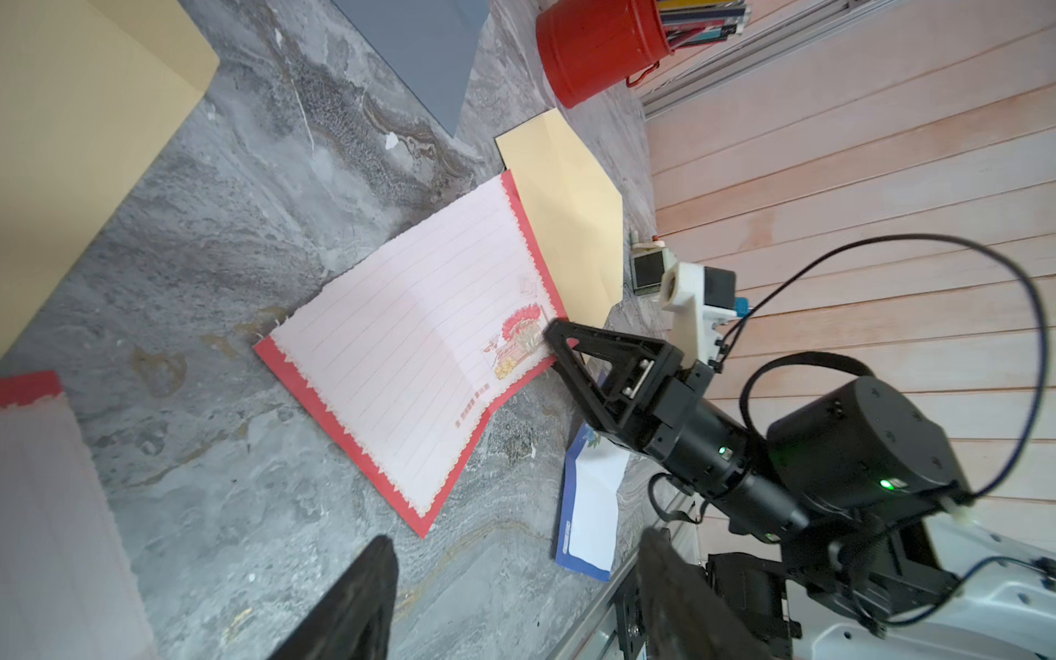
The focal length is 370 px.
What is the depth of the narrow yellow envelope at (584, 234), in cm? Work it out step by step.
True size ≈ 21.4 cm
Edges: (536, 116), (613, 304)
Apparent size = √((613 − 536)² + (304 − 116)²) = 203 px
Distance from the camera = focal length × true size / apparent size = 370 × 21.4 / 203 = 39.0 cm
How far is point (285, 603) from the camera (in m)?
0.144
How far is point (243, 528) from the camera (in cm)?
13.6
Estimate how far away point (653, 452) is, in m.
0.229
